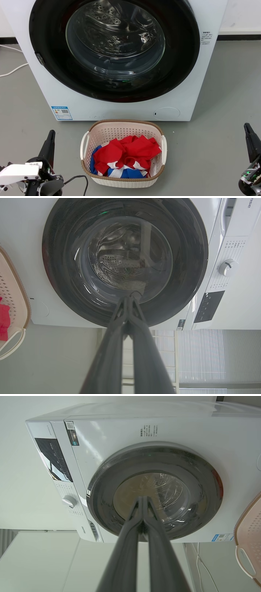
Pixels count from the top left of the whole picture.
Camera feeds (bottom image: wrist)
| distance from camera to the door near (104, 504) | 20.0 in |
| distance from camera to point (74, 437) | 15.1 in |
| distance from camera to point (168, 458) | 14.0 in |
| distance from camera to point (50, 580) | 47.8 in |
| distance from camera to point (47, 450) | 16.7 in |
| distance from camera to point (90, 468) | 17.5 in |
